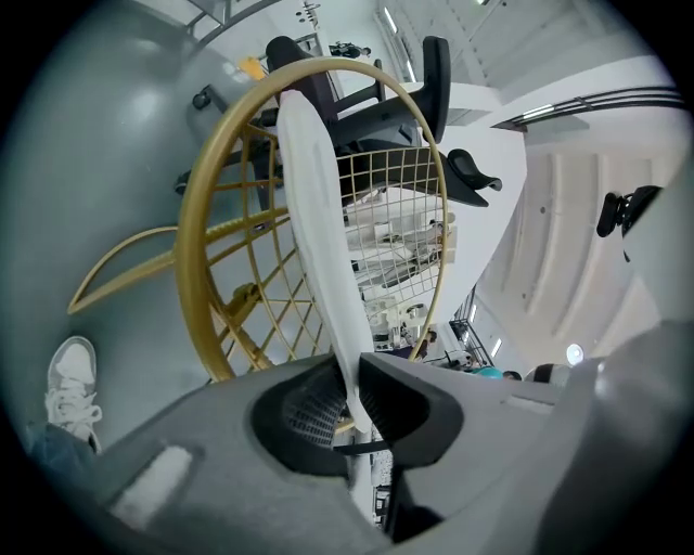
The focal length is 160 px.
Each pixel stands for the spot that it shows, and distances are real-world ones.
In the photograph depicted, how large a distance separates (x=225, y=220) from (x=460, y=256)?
3.236 metres

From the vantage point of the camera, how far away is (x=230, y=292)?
0.518m

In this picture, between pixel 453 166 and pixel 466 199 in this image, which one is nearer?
pixel 466 199

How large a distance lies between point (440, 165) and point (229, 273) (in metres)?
0.721

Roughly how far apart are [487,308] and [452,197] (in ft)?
21.618

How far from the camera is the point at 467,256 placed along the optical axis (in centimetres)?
259.6

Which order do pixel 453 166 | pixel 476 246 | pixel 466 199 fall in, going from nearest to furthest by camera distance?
pixel 466 199
pixel 453 166
pixel 476 246

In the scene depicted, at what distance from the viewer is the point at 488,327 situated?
4.678 meters

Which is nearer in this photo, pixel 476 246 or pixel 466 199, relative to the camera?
pixel 466 199

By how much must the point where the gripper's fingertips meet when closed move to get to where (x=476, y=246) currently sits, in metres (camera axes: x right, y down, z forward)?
(2.285, -0.551, 2.384)

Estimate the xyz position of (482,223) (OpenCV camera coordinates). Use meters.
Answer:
(2.277, -0.865, 2.292)

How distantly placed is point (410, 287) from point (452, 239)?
1.160 m

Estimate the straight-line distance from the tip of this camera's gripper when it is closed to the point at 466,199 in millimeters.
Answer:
642

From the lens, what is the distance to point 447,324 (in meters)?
4.850

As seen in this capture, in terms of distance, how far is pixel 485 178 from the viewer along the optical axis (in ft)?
1.617

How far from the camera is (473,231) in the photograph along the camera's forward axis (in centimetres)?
236.9

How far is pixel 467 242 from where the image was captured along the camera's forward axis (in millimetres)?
2465

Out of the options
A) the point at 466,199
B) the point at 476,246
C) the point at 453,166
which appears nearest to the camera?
the point at 466,199

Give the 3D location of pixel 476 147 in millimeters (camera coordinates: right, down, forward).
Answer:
(2061, -2047, 1844)

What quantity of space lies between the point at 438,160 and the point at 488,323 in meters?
6.852

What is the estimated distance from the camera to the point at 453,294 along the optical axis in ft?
10.008

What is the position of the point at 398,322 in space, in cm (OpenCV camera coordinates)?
(95.6, 93.3, 302.1)

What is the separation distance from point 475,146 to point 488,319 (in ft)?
18.273

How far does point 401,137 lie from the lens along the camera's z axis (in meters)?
1.020
